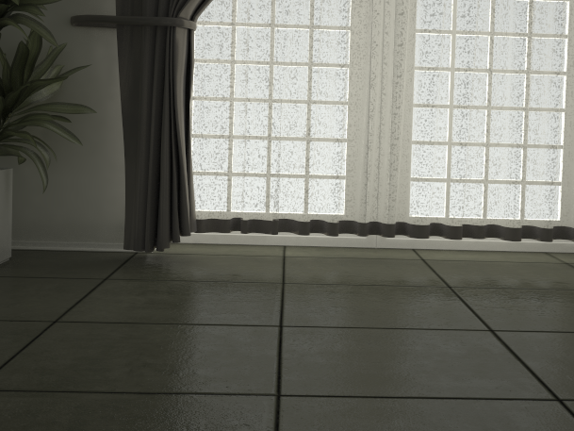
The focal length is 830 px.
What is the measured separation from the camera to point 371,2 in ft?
11.2

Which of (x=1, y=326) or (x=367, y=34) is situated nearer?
(x=1, y=326)

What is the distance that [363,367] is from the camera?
76.8 inches

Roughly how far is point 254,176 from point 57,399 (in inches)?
74.1

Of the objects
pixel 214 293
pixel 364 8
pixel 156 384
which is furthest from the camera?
pixel 364 8

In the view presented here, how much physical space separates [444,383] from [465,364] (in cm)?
17

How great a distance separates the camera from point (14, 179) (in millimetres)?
3534

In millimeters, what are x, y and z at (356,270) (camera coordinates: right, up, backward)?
(270, -211, -3230)

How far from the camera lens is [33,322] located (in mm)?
2314

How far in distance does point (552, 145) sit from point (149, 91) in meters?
1.66

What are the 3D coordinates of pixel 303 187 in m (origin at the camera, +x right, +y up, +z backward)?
(0.07, 0.12, -3.43)

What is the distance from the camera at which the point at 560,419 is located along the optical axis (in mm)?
1630

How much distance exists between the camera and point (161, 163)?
3.18 metres

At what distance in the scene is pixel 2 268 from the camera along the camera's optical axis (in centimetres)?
310

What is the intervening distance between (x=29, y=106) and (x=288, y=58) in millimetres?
1098

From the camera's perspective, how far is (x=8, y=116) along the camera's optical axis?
3224mm

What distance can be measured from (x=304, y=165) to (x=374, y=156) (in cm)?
30

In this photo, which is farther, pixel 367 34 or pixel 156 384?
pixel 367 34

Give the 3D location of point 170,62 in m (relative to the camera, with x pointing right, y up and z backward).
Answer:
(-0.45, 0.58, -3.16)

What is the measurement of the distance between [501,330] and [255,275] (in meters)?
1.03

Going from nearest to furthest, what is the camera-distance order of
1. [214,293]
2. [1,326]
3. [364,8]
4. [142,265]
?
[1,326] → [214,293] → [142,265] → [364,8]

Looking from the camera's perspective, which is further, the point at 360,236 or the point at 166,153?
the point at 360,236

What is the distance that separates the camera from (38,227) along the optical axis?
11.7 feet
